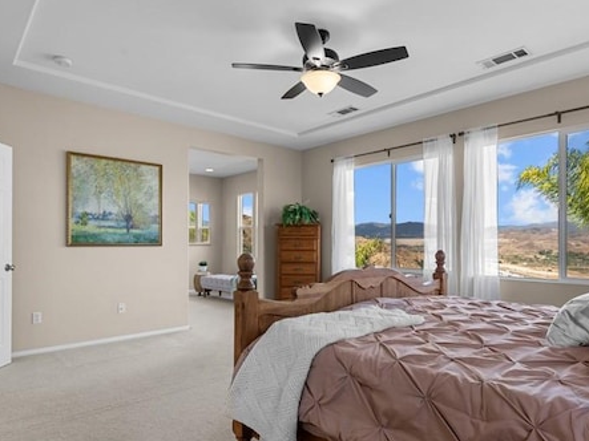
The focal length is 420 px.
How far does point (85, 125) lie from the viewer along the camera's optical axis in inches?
187

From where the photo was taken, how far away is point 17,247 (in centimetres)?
427

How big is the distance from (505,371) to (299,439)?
37.0 inches

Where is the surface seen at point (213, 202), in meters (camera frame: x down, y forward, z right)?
(-0.41, 10.07, -1.92)

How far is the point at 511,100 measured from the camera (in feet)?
14.1

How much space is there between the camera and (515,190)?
4.36 meters

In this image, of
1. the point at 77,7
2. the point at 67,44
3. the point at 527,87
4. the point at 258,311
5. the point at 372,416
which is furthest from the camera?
the point at 527,87

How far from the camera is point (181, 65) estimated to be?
3783mm

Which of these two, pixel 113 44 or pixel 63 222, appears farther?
pixel 63 222

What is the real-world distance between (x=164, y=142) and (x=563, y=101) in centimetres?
442

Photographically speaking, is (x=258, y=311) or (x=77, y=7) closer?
(x=258, y=311)

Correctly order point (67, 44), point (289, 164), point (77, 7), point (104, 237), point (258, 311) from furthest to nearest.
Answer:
point (289, 164)
point (104, 237)
point (67, 44)
point (77, 7)
point (258, 311)

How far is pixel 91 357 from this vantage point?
416cm

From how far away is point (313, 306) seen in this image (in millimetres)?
2449

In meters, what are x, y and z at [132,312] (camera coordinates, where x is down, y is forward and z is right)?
(1.10, 5.00, -1.92)

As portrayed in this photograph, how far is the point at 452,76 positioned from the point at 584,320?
283 cm

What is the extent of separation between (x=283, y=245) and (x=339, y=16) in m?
3.79

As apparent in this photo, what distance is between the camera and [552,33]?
310 cm

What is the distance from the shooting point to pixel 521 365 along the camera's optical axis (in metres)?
1.44

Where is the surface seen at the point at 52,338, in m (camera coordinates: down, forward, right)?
(1.23, 4.41, -2.51)

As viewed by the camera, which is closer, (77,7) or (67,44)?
(77,7)

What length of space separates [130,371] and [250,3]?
313 centimetres

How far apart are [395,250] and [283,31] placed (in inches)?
131
